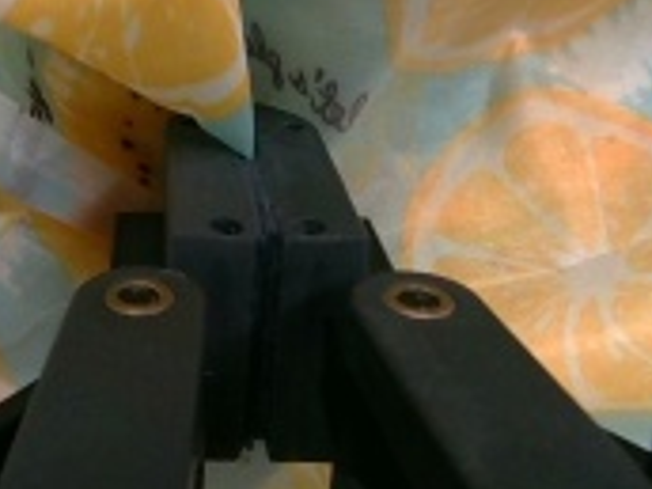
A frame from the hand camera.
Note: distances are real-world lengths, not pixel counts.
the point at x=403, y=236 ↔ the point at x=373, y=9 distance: 0.03 m
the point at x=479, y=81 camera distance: 0.13 m
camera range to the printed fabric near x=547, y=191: 0.13 m
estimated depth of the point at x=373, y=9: 0.11 m
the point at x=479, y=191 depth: 0.13 m
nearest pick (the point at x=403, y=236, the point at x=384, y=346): The point at x=384, y=346
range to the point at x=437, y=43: 0.12 m
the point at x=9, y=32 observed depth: 0.09 m
